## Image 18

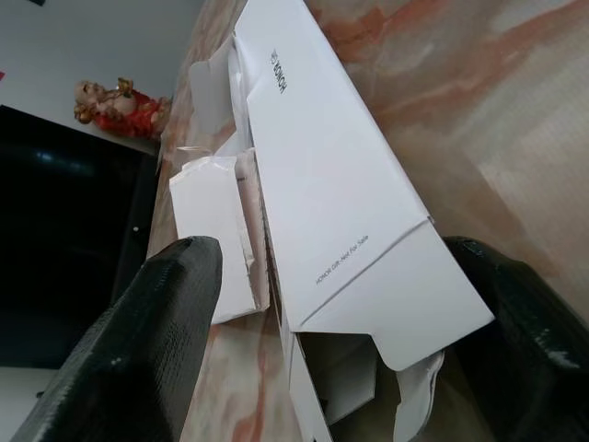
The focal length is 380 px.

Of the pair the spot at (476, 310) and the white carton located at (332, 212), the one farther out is the white carton located at (332, 212).
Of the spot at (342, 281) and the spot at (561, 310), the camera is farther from the spot at (342, 281).
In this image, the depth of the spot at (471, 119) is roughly 0.123 m.
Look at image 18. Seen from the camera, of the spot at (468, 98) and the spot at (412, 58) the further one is the spot at (412, 58).
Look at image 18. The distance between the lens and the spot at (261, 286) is 0.191 m.
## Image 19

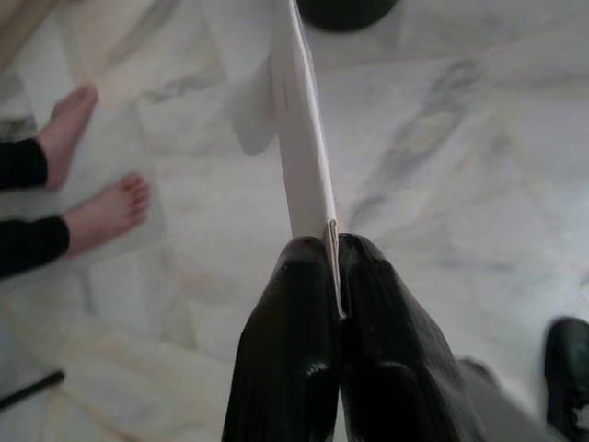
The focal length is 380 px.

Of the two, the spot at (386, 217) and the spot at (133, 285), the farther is the spot at (133, 285).
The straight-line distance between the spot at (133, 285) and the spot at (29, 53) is 0.618 m.
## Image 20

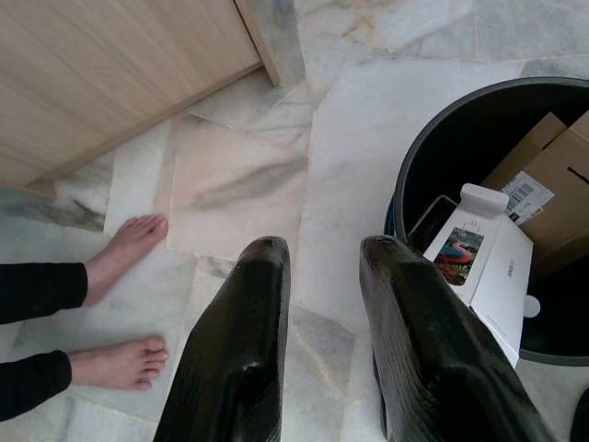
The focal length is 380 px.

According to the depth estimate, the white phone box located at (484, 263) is 0.408 m from the camera.
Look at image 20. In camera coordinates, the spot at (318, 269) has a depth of 0.694 m.
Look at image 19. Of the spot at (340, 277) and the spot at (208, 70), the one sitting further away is the spot at (208, 70).
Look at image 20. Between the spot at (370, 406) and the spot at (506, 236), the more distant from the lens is the spot at (370, 406).
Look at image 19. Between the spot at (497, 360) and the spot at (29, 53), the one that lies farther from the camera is the spot at (29, 53).
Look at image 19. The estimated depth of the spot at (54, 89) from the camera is 0.866 m.
